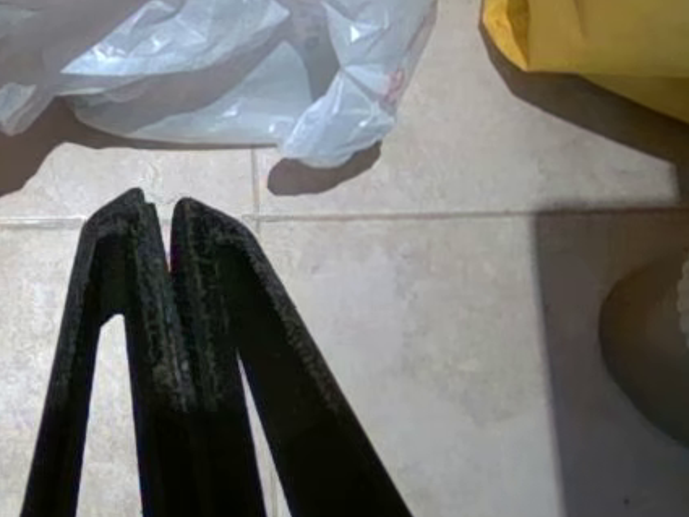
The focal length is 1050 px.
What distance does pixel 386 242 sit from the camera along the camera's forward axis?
701 millimetres

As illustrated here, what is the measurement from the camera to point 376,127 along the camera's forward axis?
2.096ft

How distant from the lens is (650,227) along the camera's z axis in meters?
0.746

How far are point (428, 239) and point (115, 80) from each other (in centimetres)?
23.8

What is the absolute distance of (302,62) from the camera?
644 mm

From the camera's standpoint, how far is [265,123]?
67.1 centimetres

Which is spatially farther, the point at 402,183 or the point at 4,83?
the point at 402,183

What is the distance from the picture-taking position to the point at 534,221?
0.728m

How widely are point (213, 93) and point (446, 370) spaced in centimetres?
22.7

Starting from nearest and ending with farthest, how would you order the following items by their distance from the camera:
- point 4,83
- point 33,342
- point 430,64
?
1. point 4,83
2. point 33,342
3. point 430,64

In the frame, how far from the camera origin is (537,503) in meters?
0.684

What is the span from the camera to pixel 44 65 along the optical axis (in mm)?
538

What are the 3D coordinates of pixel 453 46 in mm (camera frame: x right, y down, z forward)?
(67, -141, 737)

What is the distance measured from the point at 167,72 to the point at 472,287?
0.806 feet

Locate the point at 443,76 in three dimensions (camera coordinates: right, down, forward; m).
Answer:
(0.061, -0.120, 0.732)

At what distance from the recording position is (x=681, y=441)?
711 mm

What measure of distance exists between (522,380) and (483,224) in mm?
102

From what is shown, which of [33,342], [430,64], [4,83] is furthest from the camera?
[430,64]

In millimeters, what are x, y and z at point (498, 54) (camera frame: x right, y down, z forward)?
(97, -136, 746)

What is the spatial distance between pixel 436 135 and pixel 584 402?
0.193 metres

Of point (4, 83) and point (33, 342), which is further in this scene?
point (33, 342)

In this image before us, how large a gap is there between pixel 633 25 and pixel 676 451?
0.869 ft
